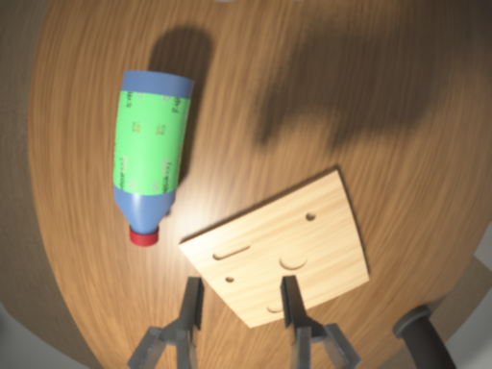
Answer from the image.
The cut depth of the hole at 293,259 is 0.3 centimetres.
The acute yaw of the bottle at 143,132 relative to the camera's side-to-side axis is 78°.
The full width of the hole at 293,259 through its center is 3.2 centimetres.
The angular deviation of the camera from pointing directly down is 19°.
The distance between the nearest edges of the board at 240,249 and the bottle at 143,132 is 2.6 centimetres.
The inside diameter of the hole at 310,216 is 1.1 centimetres.
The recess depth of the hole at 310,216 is 0.6 centimetres.
